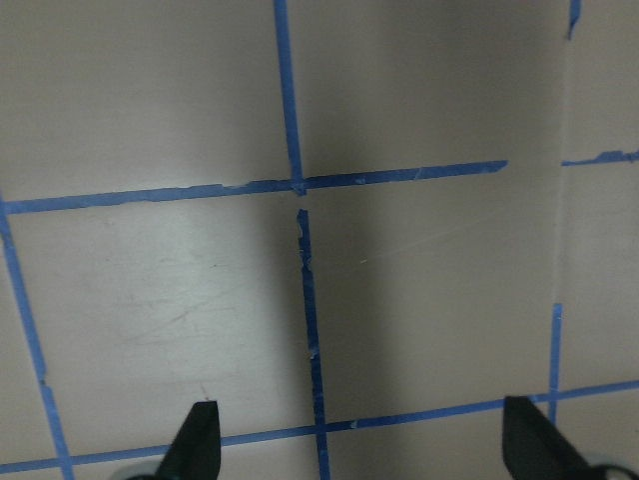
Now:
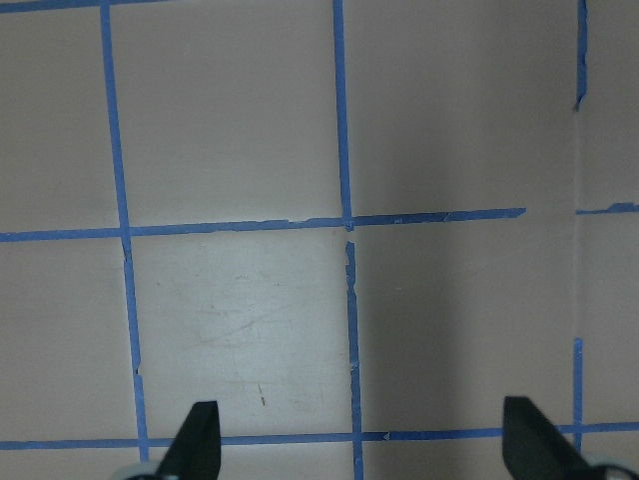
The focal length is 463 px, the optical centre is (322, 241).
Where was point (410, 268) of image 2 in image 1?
[375, 237]
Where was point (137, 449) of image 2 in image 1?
[58, 469]
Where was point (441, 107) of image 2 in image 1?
[411, 34]
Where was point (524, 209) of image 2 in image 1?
[505, 162]
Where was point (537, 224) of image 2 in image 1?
[520, 178]
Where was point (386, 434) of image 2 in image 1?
[353, 423]
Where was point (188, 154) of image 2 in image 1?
[78, 101]
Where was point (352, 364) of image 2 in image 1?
[312, 351]
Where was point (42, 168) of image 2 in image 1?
out of view
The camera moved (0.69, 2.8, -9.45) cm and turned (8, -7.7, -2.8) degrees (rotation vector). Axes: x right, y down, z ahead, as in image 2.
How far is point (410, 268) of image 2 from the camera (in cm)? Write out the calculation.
Same point in image 1: (375, 237)
Lens distortion: small
Corrected for the turn = (375, 237) rotated by (-8, 7.7, 2.8) degrees = (439, 307)
Disparity in y = 307 − 268 = 39 px
Pixels from centre = 307 − 241 = 66 px
Depth = (focal length × move down − pixels from centre × move ahead) ÷ disparity = (463 × 2.8 − 66 × (-9.45)) ÷ 39 = (1296.4 − (-623.7)) ÷ 39 = 1920.1 ÷ 39 = 49.2 cm
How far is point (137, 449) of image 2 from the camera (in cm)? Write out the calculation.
Same point in image 1: (58, 469)
Lens distortion: small
Corrected for the turn = (58, 469) rotated by (-8, 7.7, 2.8) degrees = (106, 524)
Disparity in y = 524 − 449 = 75 px
Pixels from centre = 524 − 241 = 283 px
Depth = (focal length × move down − pixels from centre × move ahead) ÷ disparity = (463 × 2.8 − 283 × (-9.45)) ÷ 75 = (1296.4 − (-2674.35)) ÷ 75 = 3970.75 ÷ 75 = 52.9 cm
